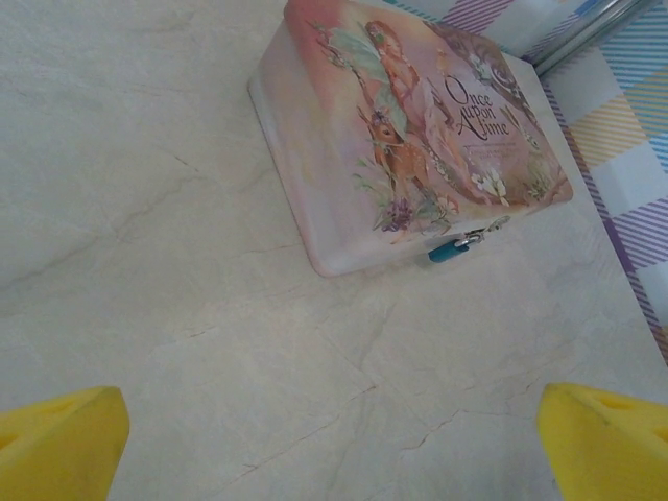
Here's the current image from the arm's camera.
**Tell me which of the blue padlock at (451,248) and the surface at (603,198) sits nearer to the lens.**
The blue padlock at (451,248).

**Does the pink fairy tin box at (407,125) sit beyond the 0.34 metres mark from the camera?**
No.

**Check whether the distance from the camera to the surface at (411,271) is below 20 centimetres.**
No.

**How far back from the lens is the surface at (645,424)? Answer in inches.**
2.7 inches.

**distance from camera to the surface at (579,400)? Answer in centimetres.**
7.9 centimetres.

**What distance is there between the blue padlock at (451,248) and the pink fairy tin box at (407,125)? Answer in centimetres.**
11.2 centimetres.

